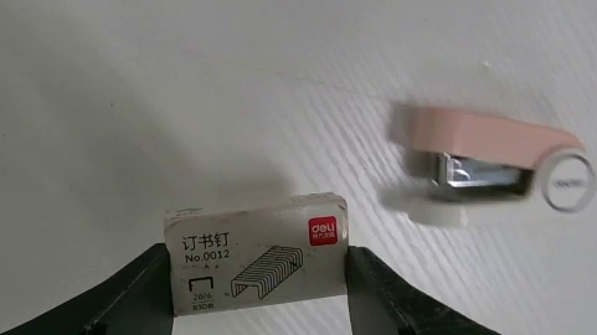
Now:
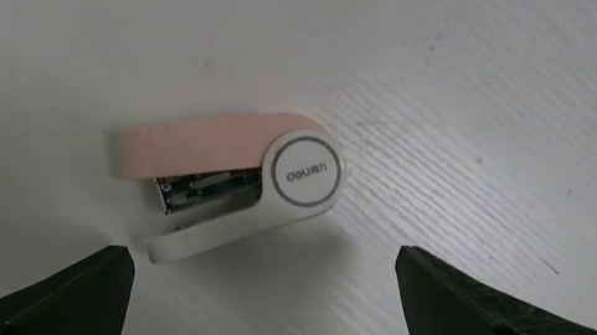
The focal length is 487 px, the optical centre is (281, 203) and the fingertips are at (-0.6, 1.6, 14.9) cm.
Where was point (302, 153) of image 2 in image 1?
[570, 167]
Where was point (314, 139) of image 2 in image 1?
[583, 159]
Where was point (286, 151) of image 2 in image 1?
[560, 163]
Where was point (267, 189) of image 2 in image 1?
[536, 189]
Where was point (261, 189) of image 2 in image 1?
[528, 187]
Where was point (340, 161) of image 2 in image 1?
[596, 184]
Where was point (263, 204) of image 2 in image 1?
[531, 200]
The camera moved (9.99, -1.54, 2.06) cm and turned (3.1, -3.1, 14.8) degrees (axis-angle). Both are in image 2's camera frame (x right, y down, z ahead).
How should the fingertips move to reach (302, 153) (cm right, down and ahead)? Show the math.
Same point in image 1: (570, 167)
Lens distortion: small
With the camera's turn undone = (570, 167) rotated by (-3.1, 3.1, -14.8) degrees = (588, 114)
Shift in x = 588 - 302 = 286 px
Pixels from centre = 588 - 281 = 307 px
Depth = (focal length × move right - pixels from centre × move ahead) / shift = (487 × 9.99 - 307 × 2.06) / 286 = (4865.13 - 632.42) / 286 = 4232.71 / 286 = 14.8 cm
Right of the camera = (x - centre x) × depth / focal length = (302 - 281) × 14.8 / 487 = 0.6 cm
Down from the camera = (y - centre y) × depth / focal length = (153 - 203) × 14.8 / 487 = -1.5 cm
From the fingertips = (right, down, depth) - fingertips = (0.6, -1.5, 14.8) - (-0.6, 1.6, 14.9) = (1.2, -3.1, -0.1) cm
Between the fingers? no
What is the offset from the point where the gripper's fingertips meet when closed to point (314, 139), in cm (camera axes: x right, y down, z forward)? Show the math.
Same point in image 1: (583, 159)
Lens distortion: small
With the camera's turn undone = (583, 159) rotated by (-3.1, 3.1, -14.8) degrees = (599, 103)
Shift in x = 599 - 314 = 285 px
Pixels from centre = 599 - 281 = 318 px
Depth = (focal length × move right - pixels from centre × move ahead) / shift = (487 × 9.99 - 318 × 2.06) / 285 = (4865.13 - 655.08) / 285 = 4210.05 / 285 = 14.8 cm
Right of the camera = (x - centre x) × depth / focal length = (314 - 281) × 14.8 / 487 = 1.0 cm
Down from the camera = (y - centre y) × depth / focal length = (139 - 203) × 14.8 / 487 = -1.9 cm
From the fingertips = (right, down, depth) - fingertips = (1.0, -1.9, 14.8) - (-0.6, 1.6, 14.9) = (1.6, -3.5, -0.1) cm
Between the fingers? no
